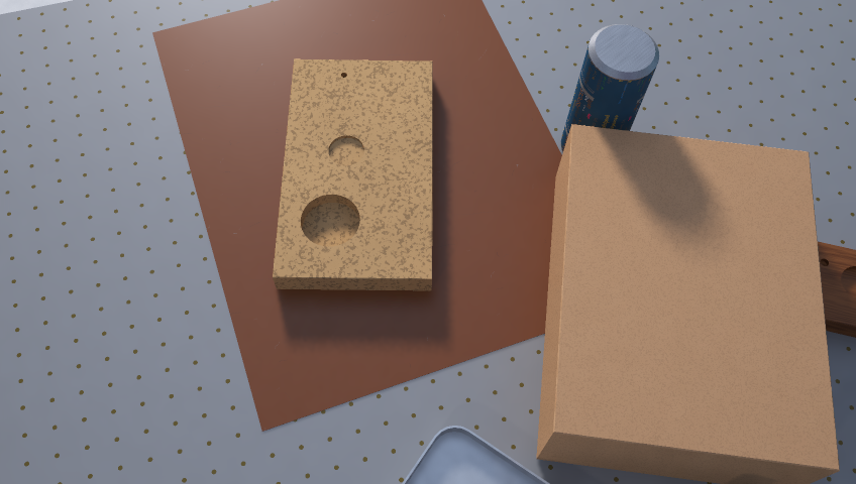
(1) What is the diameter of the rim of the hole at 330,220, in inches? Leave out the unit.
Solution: 1.9
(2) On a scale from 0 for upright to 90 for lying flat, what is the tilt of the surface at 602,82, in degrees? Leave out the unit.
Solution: 0
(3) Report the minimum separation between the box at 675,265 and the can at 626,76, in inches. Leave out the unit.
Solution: 0.4
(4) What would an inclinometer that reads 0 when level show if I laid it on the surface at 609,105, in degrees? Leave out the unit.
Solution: 90
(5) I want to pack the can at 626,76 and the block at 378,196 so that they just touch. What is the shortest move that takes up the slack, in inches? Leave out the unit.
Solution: 4.5
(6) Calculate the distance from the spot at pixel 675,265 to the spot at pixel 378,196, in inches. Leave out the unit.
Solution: 9.5
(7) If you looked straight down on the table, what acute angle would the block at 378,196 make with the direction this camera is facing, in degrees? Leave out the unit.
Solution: 2
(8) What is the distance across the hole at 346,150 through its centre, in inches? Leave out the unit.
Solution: 1.2
